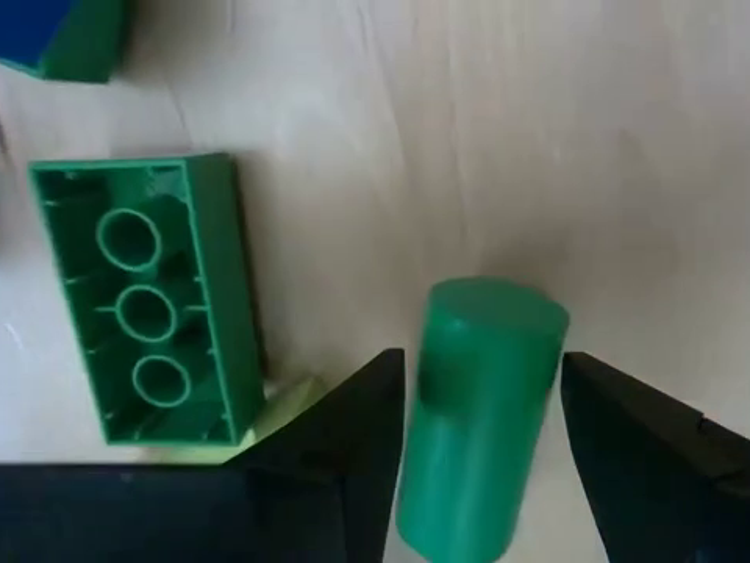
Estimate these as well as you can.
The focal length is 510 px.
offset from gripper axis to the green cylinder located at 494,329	Right by 3mm; up by 15mm.
